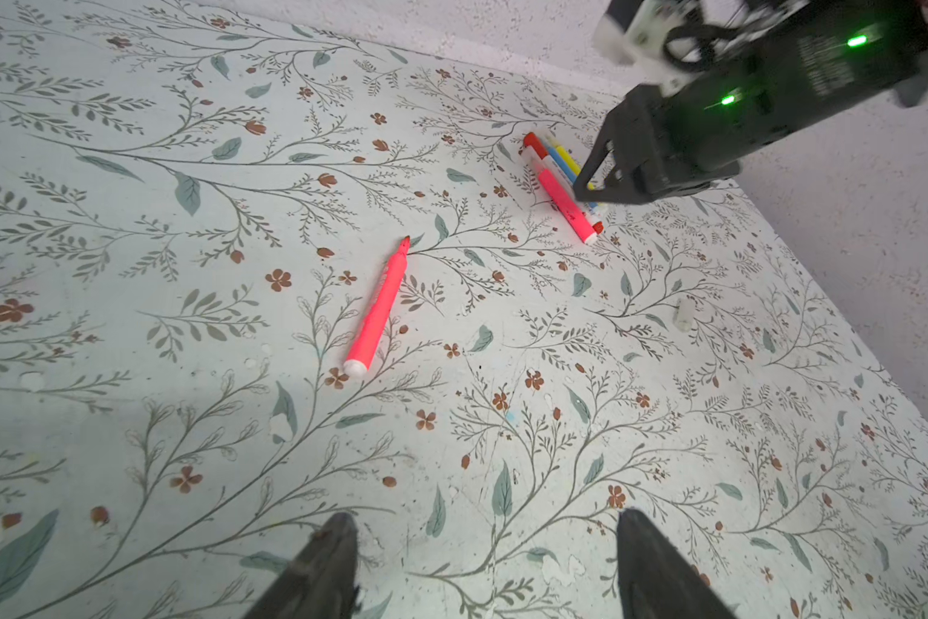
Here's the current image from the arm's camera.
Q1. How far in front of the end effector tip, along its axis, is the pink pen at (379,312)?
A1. 187 millimetres.

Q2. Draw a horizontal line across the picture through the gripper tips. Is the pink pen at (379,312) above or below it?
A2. Above.

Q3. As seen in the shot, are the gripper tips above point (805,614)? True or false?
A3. True.

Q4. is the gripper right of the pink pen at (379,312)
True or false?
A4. True.

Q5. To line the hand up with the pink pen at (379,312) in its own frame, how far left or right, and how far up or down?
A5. Left by 74 millimetres / down by 46 millimetres.

